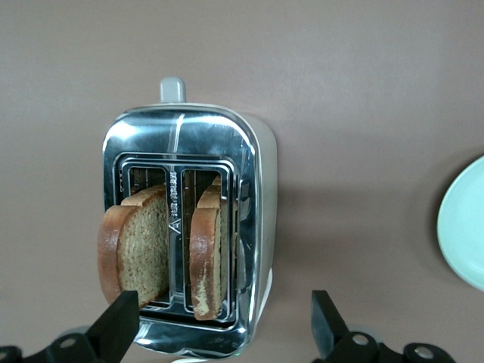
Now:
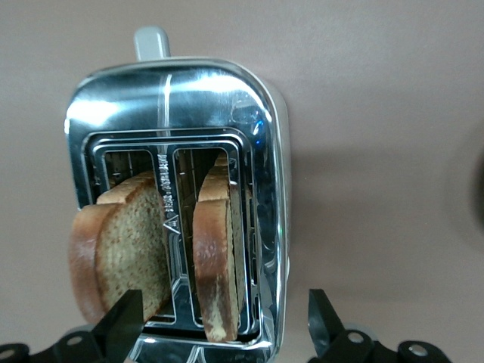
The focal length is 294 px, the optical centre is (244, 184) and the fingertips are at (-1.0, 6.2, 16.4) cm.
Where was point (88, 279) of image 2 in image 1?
[111, 259]
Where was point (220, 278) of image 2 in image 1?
[207, 263]
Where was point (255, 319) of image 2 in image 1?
[234, 309]
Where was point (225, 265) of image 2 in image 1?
[212, 254]
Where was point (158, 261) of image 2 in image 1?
[160, 256]
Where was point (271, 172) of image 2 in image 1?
[252, 191]
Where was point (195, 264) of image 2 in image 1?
[190, 252]
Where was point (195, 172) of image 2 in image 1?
[196, 188]
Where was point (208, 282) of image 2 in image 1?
[198, 266]
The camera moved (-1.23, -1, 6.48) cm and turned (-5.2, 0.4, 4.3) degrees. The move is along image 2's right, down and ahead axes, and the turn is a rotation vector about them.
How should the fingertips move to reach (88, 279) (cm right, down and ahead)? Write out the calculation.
Same point in image 1: (111, 259)
Lens distortion: small
Corrected for the turn = (111, 259) rotated by (5.2, -0.4, -4.3) degrees = (116, 241)
Shift in y = 241 - 279 = -38 px
Pixels from centre = 241 - 184 = 57 px
Depth = (focal length * move down - pixels from centre * move ahead) / shift = (294 * (-1) - 57 * 6.48) / (-38) = (-294 - 369.36) / (-38) = -663.36 / (-38) = 17.5 cm
Right of the camera = (x - centre x) * depth / focal length = (88 - 244) * 17.5 / 294 = -9.3 cm
Down from the camera = (y - centre y) * depth / focal length = (279 - 184) * 17.5 / 294 = 5.7 cm
Offset = (right, down, depth) - fingertips = (-9.3, 5.7, 17.5) - (-1.0, 6.2, 16.4) = (-8.3, -0.5, 1.1) cm
Between the fingers? no
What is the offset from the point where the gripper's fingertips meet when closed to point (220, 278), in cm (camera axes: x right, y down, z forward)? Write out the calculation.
Same point in image 1: (207, 263)
Lens distortion: small
Corrected for the turn = (207, 263) rotated by (5.2, -0.4, -4.3) degrees = (211, 238)
Shift in y = 238 - 278 = -40 px
Pixels from centre = 238 - 184 = 54 px
Depth = (focal length * move down - pixels from centre * move ahead) / shift = (294 * (-1) - 54 * 6.48) / (-40) = (-294 - 349.92) / (-40) = -643.92 / (-40) = 16.1 cm
Right of the camera = (x - centre x) * depth / focal length = (220 - 244) * 16.1 / 294 = -1.3 cm
Down from the camera = (y - centre y) * depth / focal length = (278 - 184) * 16.1 / 294 = 5.1 cm
Offset = (right, down, depth) - fingertips = (-1.3, 5.1, 16.1) - (-1.0, 6.2, 16.4) = (-0.3, -1.1, -0.3) cm
Between the fingers? maybe
